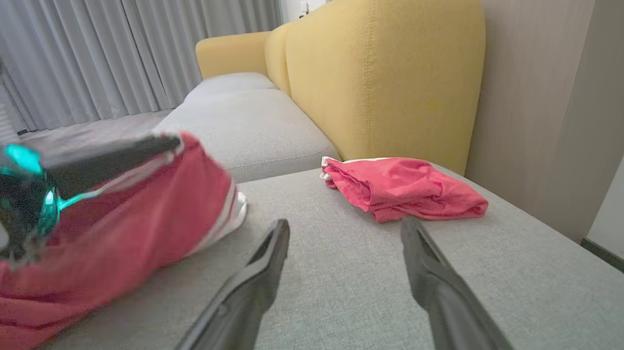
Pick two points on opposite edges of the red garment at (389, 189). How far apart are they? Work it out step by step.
True span ≈ 16.0 cm
Endpoints: (338, 189), (475, 191)
Span in pixels = √((475 - 338)² + (191 - 189)²) = 137 px
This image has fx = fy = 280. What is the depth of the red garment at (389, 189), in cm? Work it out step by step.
Distance from the camera = focal length · true span / span in pixels = 280 · 16.0 / 137 = 32.7 cm
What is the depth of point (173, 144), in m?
0.219
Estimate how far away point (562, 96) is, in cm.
49.4
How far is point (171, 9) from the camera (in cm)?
282.4
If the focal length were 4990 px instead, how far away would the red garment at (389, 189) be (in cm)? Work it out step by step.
Distance from the camera = focal length · true span / span in pixels = 4990 · 16.0 / 137 = 582.8 cm
